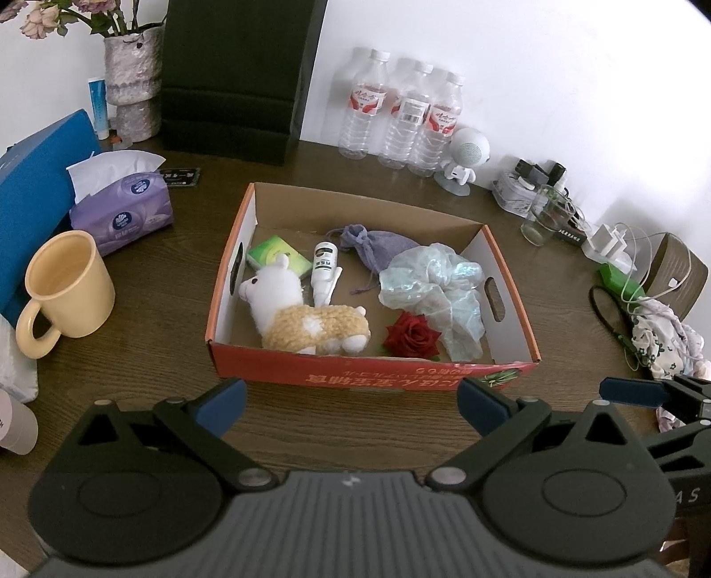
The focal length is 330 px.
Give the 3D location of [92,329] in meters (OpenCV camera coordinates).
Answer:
(-0.283, 0.033, 0.279)

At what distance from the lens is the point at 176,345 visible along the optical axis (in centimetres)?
30.7

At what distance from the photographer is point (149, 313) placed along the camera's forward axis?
319mm

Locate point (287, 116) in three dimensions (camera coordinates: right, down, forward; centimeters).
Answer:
(-10.5, -29.0, 46.7)

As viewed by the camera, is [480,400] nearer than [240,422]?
Yes

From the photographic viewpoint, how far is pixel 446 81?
0.49 metres

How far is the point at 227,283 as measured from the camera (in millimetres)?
298

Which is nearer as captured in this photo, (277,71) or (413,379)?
(413,379)

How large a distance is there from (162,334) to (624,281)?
2.854 feet

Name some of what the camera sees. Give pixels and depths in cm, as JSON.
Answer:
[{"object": "crushable rose", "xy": [411, 336], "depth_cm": 34.8}, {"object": "soft plush alpaca", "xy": [307, 318], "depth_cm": 29.6}, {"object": "cardboard box", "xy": [511, 285], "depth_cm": 37.5}]

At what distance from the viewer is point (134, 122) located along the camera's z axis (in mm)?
478

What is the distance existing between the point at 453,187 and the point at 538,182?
19.6 centimetres

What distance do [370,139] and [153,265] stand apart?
1.490 feet

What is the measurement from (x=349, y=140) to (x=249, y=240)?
320 mm

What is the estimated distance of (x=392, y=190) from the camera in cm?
57.3

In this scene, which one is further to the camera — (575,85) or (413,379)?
(575,85)

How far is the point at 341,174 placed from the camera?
56.7 centimetres

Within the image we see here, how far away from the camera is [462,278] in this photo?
1.267 feet
